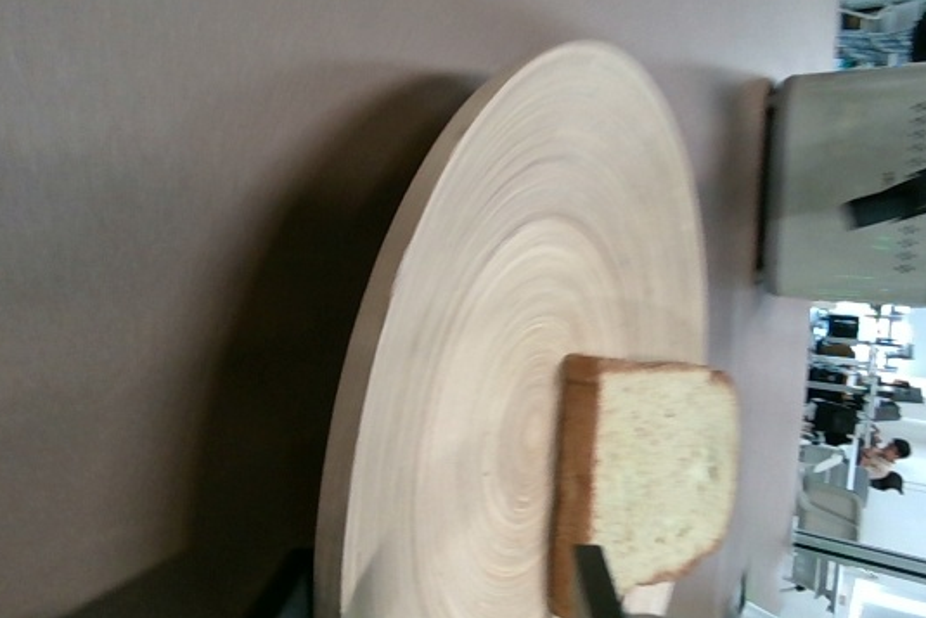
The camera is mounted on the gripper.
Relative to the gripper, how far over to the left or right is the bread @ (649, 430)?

8 cm right

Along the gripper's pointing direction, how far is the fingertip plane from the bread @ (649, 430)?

about 15 cm

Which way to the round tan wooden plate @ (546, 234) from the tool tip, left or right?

right

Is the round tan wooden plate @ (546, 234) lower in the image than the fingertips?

no

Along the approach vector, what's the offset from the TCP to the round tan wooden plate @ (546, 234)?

about 10 cm

